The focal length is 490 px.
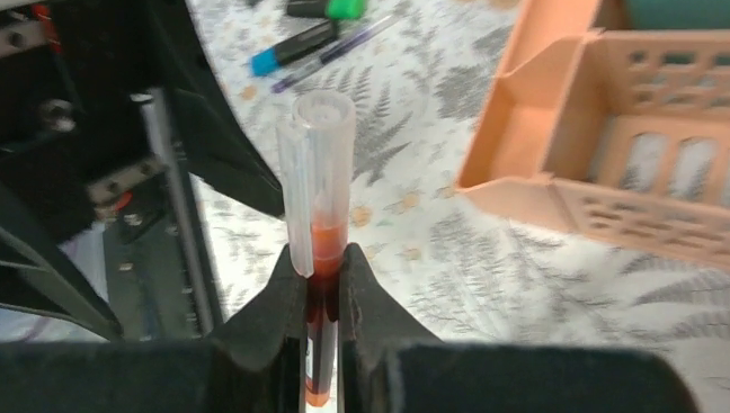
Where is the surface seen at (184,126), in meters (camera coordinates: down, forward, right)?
(-0.039, 0.231, -0.089)

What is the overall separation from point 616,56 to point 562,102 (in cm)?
4.2

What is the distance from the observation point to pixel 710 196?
28.1 centimetres

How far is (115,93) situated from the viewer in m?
0.212

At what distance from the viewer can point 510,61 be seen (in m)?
0.327

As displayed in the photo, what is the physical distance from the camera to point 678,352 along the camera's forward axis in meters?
0.266

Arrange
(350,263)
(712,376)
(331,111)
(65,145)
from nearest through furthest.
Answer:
(331,111) < (350,263) < (65,145) < (712,376)

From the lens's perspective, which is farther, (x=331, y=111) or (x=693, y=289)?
(x=693, y=289)

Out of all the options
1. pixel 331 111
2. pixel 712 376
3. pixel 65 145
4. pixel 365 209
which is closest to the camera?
pixel 331 111

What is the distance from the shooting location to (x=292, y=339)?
0.259 ft

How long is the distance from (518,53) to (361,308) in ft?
0.941

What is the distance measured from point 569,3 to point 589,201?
0.166m

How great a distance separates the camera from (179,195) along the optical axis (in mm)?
521

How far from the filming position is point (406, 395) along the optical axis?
0.105ft

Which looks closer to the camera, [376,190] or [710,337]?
[710,337]

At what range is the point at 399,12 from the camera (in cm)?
44.7

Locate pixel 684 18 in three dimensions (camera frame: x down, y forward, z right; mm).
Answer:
(-96, 256, 162)

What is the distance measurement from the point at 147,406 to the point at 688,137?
13.18 inches

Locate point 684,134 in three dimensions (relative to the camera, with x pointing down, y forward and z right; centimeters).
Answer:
(-4.2, 29.5, 18.5)

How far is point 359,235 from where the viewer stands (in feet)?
1.275

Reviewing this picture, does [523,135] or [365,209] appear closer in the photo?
[523,135]

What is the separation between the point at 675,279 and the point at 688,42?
0.125 metres

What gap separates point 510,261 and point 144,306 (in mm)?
367
